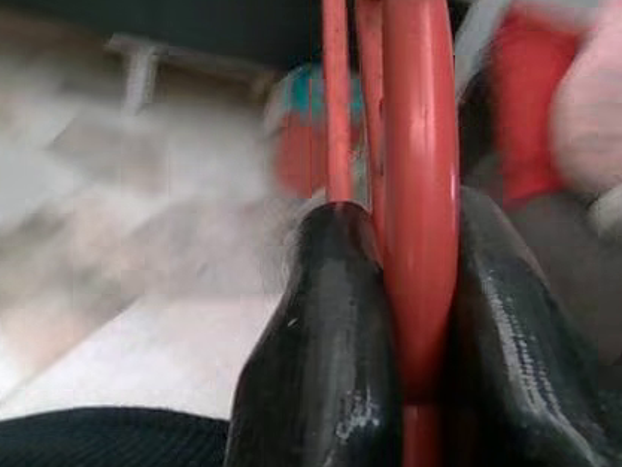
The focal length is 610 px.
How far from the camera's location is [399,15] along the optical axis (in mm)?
74

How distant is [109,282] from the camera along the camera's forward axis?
3.510ft

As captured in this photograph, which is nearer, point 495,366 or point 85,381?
point 495,366

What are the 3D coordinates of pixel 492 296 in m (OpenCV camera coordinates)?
(0.020, 0.007, 0.064)

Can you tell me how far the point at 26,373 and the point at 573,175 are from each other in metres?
0.92

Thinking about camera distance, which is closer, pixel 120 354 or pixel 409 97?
pixel 409 97

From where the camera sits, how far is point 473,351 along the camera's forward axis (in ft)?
0.20

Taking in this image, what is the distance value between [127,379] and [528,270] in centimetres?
93.5

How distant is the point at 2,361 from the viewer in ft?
2.89

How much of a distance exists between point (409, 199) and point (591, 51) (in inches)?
41.44

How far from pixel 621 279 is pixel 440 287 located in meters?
0.95

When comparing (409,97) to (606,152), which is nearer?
(409,97)

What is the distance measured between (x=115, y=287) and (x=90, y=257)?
0.283 ft

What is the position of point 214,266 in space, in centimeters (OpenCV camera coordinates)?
(-19.2, 6.6, 119.4)

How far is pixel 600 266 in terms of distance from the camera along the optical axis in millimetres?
929

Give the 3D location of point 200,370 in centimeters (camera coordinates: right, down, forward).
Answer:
(-18.2, 22.6, 98.2)

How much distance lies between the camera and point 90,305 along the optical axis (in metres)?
1.02

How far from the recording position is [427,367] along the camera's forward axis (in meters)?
0.07

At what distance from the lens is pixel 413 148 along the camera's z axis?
0.228ft

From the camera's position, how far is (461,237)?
0.242ft
